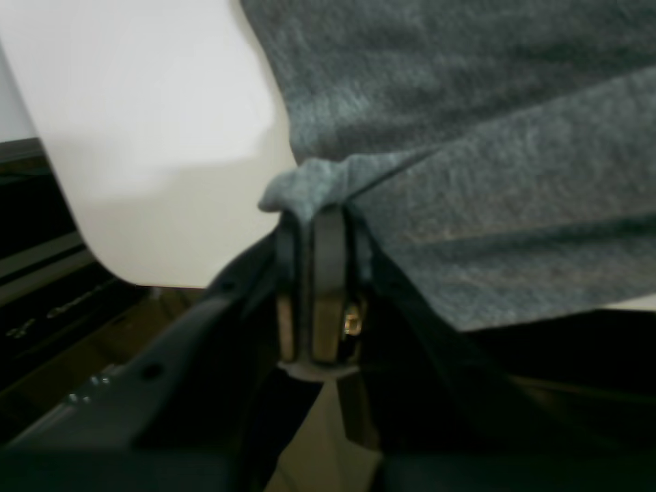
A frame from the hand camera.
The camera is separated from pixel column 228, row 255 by 9 inches.
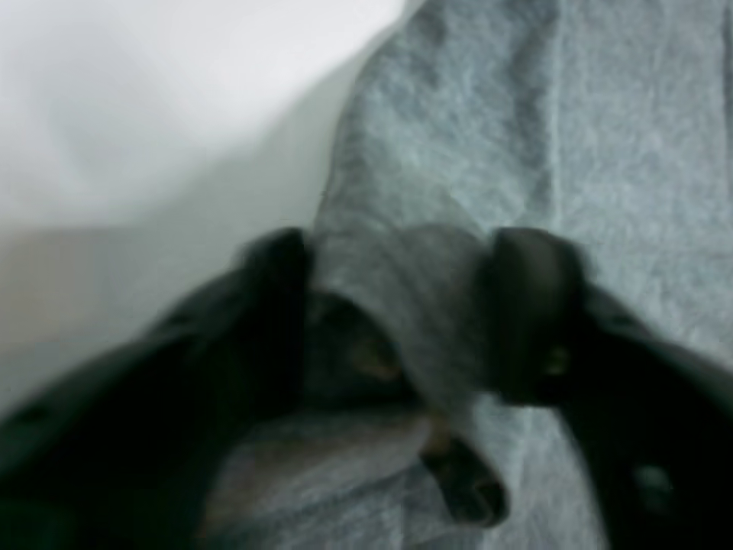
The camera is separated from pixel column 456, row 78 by 5 inches.
